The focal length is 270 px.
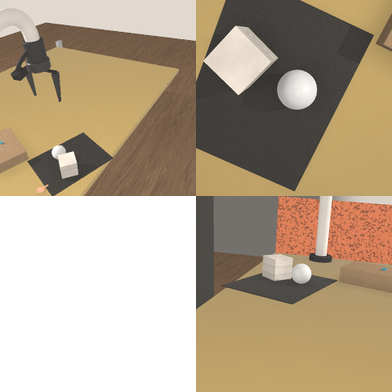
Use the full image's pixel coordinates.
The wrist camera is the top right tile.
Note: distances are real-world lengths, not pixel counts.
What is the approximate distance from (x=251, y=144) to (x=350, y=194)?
0.602 feet

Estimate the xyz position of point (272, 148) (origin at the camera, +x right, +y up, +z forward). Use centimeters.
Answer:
(-3.6, -8.2, 43.3)

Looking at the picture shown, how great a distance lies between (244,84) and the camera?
1.141 feet

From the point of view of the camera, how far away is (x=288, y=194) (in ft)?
1.482

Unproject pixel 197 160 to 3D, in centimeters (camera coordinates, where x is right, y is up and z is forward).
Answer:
(-16.2, -10.4, 45.1)

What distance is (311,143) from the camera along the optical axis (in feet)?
1.395

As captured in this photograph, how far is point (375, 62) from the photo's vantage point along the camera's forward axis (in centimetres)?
39.0

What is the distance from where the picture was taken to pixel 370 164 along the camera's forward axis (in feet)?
1.401

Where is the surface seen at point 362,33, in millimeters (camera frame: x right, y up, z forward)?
(99, 93, 380)

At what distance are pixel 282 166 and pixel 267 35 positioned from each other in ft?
0.698

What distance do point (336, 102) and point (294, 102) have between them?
0.082m

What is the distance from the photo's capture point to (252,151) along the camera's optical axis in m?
0.437

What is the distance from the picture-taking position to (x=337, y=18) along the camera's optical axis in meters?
0.378

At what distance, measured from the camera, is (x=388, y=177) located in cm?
43.0

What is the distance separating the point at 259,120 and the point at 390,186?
0.786 ft

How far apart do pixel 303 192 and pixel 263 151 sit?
0.320 ft

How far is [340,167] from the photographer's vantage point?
1.419ft
